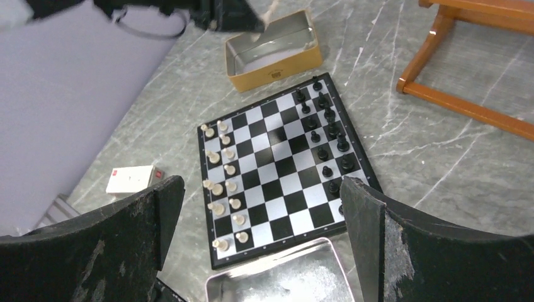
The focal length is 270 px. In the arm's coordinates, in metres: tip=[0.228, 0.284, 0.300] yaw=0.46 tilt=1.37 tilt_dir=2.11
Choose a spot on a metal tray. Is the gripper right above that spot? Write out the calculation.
Metal tray: pixel (297, 275)
Where the gripper would land: (334, 248)
Error right in the image ≈ -0.062 m
Error up in the image ≈ -0.030 m
Image right, in the arm's axes = (cos(yaw), sin(yaw)) = (cos(0.46), sin(0.46)) = (0.896, 0.444)
Image up, in the arm's axes = (-sin(yaw), cos(yaw)) = (-0.444, 0.896)
Move = error right * image right + error up * image up = -0.062 * (0.896, 0.444) + (-0.030) * (-0.444, 0.896) = (-0.042, -0.054) m
Goal = tip + move = (0.228, 0.284) + (-0.042, -0.054) = (0.186, 0.230) m
Distance to move = sqrt((-0.042)^2 + (-0.054)^2) = 0.068 m
Lined up (within 0.02 m)? 0.068 >= 0.02, so no
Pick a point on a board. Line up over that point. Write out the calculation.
Board: pixel (289, 210)
Where the gripper would land: (334, 248)
Error right in the image ≈ -0.066 m
Error up in the image ≈ 0.061 m
Image right, in the arm's axes = (cos(yaw), sin(yaw)) = (cos(0.46), sin(0.46)) = (0.896, 0.444)
Image up, in the arm's axes = (-sin(yaw), cos(yaw)) = (-0.444, 0.896)
Move = error right * image right + error up * image up = -0.066 * (0.896, 0.444) + 0.061 * (-0.444, 0.896) = (-0.086, 0.025) m
Goal = tip + move = (0.228, 0.284) + (-0.086, 0.025) = (0.142, 0.309) m
Distance to move = sqrt((-0.086)^2 + 0.025^2) = 0.090 m
Lined up already (within 0.02 m)? 0.090 >= 0.02, so no
